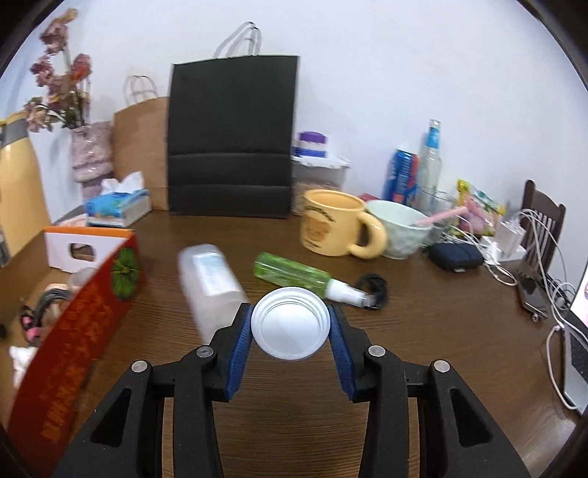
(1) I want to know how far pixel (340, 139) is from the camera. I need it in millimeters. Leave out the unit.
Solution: 465
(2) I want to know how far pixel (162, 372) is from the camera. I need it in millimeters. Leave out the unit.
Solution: 65
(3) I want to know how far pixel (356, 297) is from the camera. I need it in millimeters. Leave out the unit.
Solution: 227
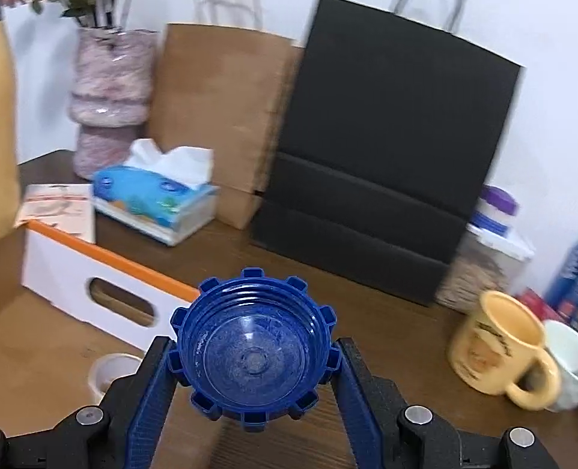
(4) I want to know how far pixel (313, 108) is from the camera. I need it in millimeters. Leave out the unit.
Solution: 396
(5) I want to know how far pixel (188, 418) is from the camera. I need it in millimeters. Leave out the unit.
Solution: 230
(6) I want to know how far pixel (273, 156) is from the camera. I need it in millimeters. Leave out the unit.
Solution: 426
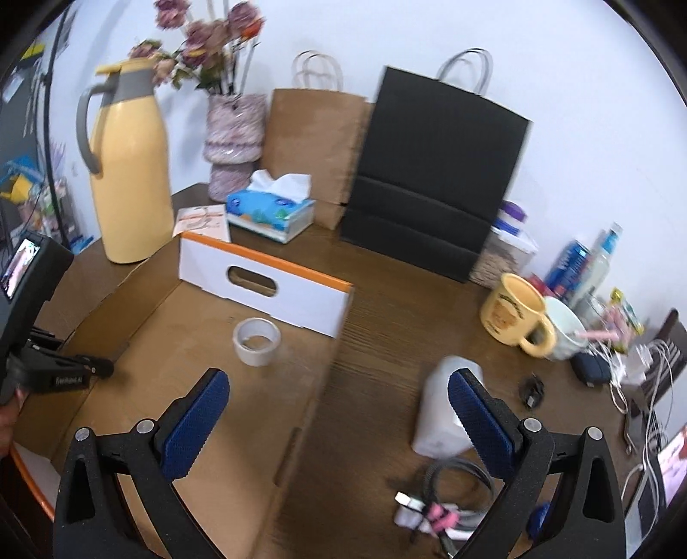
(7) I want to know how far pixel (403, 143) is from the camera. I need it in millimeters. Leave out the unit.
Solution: 353
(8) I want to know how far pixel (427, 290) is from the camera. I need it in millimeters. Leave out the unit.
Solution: 408
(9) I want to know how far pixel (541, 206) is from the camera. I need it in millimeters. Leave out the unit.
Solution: 413
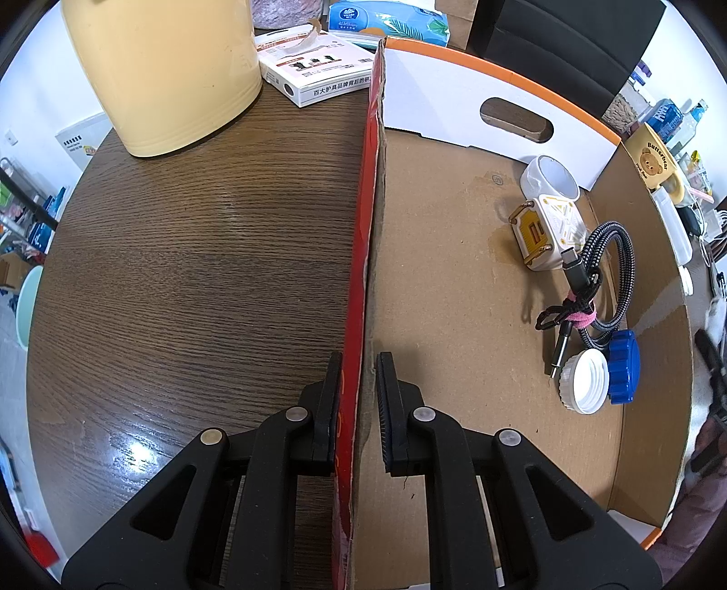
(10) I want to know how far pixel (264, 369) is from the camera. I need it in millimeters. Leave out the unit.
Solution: 125
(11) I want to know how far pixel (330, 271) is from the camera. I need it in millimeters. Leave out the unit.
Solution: 144
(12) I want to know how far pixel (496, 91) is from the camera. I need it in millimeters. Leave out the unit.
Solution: 139
